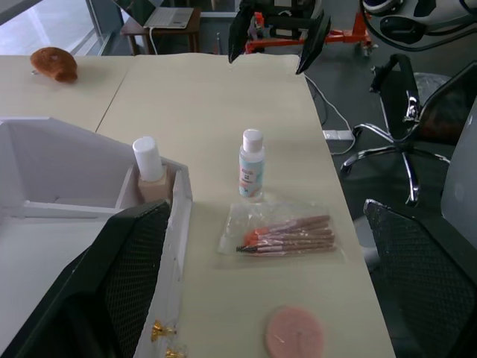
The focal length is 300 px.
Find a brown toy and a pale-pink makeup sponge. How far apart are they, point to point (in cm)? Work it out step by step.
Brown toy: pixel (54, 63), depth ~ 57.8 cm
Pale-pink makeup sponge: pixel (294, 331), depth ~ 27.9 cm
Offset in the image plane ~ 56.2 cm
Depth offset = 57.8 - 27.9 = 29.9 cm
Distance = sqrt(offset in the image plane**2 + depth offset**2) = sqrt(56.2**2 + 29.9**2) = 63.7 cm
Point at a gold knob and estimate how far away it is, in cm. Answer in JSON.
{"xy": [159, 331], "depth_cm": 19.9}
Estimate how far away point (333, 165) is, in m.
0.443
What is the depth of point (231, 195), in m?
0.407
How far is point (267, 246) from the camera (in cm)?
34.3
